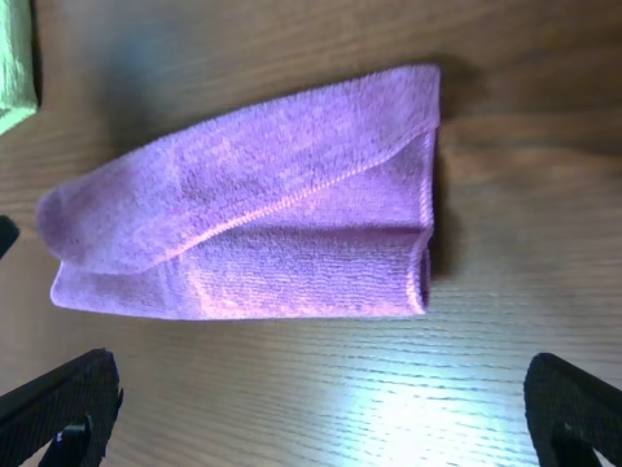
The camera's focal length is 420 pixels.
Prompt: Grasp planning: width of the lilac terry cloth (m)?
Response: 0.115

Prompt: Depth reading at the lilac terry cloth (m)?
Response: 0.230

